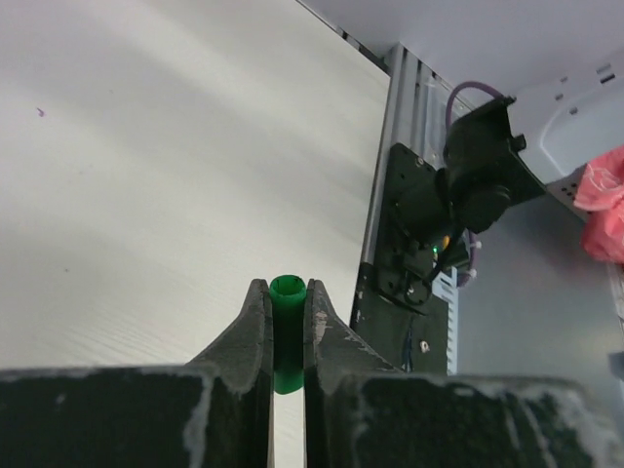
* **nearer the camera, the spot at (470, 406) or the spot at (358, 104):** the spot at (470, 406)
* **line length the spot at (622, 210) to the spot at (177, 234):** 0.617 m
* **the spot at (160, 95) observed depth:** 0.338 m
